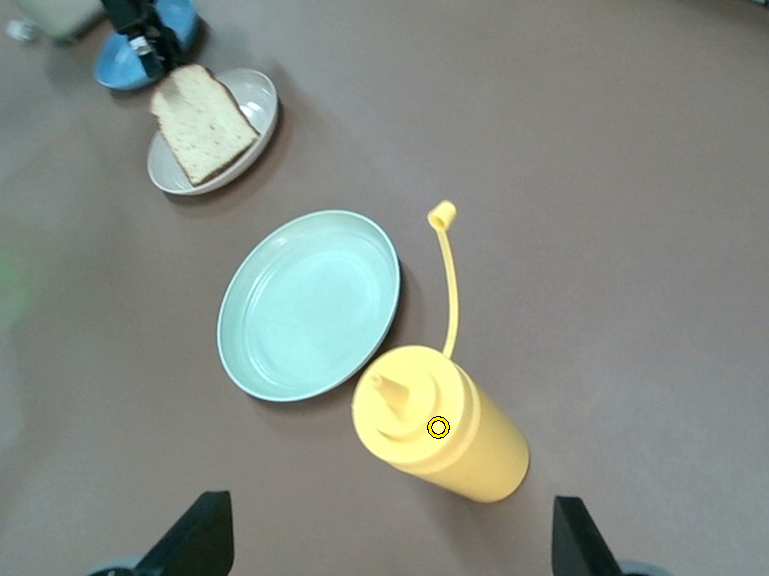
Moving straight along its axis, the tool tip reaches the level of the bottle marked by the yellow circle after 3.9 in.
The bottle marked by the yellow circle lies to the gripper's right.
